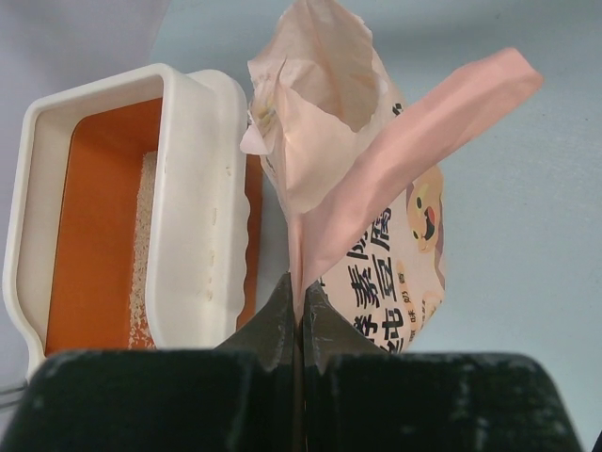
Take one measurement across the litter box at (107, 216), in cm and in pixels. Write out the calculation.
Real size ~ 27.9 cm
Endpoints: (9, 232), (260, 193)
Size in pixels = sqrt((260 - 9)**2 + (232 - 193)**2) = 254 px
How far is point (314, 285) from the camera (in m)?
0.12
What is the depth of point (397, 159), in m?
0.10
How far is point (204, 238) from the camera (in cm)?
34.0
